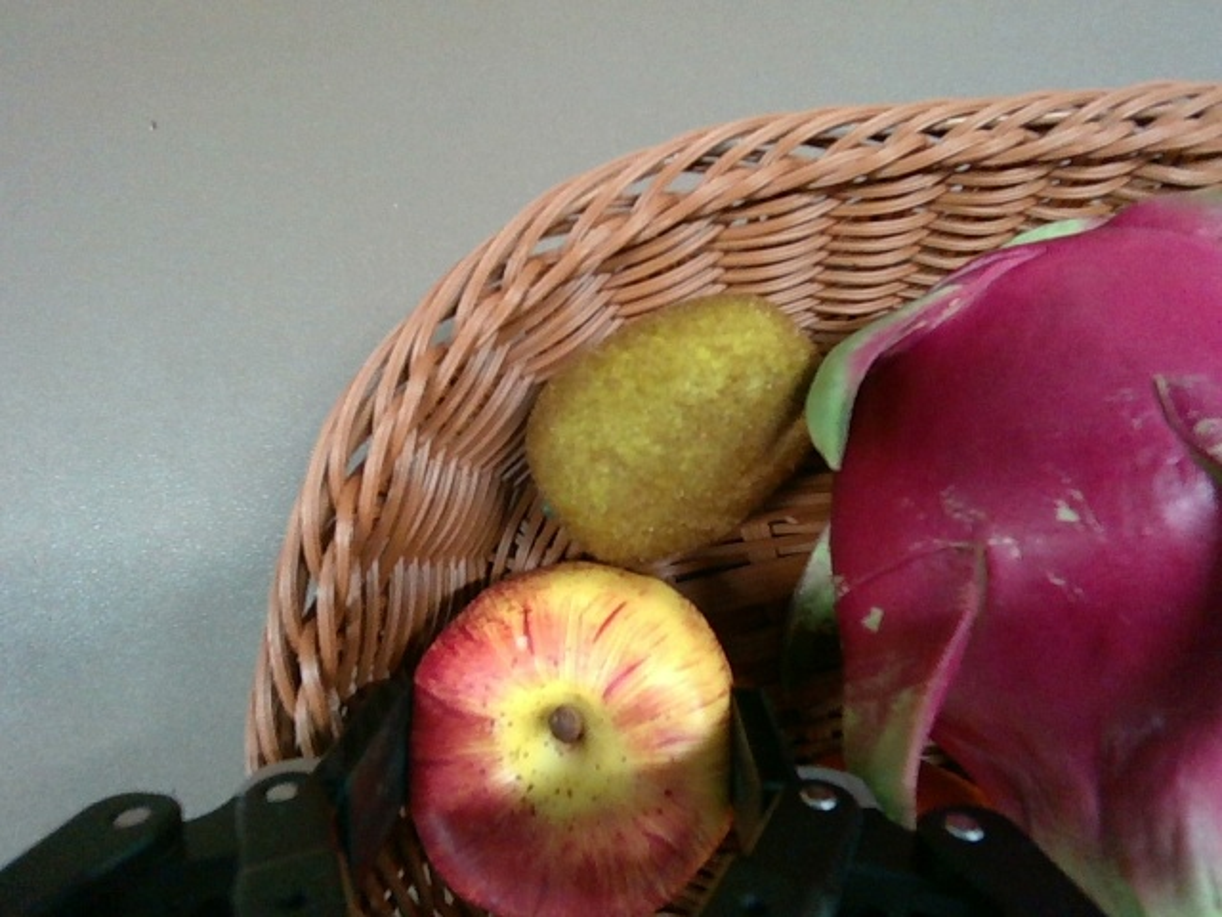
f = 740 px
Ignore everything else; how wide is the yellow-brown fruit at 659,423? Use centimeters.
About 6.5cm, judging by the image.
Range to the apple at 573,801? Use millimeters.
The camera is 134mm from the apple at 573,801.
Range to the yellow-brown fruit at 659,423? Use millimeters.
145mm.
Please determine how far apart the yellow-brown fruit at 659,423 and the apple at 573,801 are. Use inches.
Straight line: 2.8in.
